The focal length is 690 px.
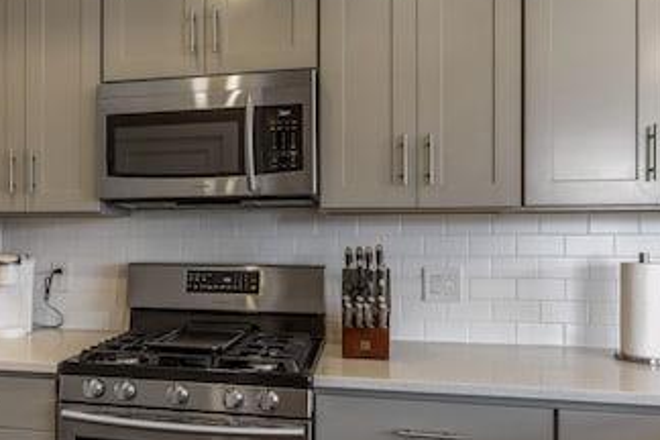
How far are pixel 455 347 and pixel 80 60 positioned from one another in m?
1.69

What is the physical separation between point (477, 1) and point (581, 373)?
1.16 m

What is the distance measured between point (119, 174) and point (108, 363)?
0.72 metres

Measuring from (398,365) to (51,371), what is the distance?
1.07 meters

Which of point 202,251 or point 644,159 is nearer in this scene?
point 644,159

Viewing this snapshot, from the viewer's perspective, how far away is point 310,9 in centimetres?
232

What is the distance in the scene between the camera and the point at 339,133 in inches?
91.1

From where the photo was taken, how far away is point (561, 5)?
7.39 feet

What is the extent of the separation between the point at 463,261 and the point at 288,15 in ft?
3.52

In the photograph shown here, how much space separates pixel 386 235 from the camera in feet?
8.63

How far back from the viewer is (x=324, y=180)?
7.61 feet

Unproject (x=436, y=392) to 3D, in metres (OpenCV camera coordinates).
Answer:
(0.28, 0.47, 1.93)

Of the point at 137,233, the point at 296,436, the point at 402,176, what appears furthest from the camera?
the point at 137,233

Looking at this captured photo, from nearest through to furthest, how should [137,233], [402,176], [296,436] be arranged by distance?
[296,436] < [402,176] < [137,233]

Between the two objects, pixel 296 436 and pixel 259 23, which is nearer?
pixel 296 436

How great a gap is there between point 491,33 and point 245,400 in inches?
53.2

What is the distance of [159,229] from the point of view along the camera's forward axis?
8.92ft

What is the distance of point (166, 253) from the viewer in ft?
8.89

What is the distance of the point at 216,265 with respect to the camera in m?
2.61

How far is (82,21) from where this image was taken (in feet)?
7.93

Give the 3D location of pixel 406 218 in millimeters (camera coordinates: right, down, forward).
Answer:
(267, -1, 2622)

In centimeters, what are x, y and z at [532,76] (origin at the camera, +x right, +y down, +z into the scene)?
(60, -43, 226)
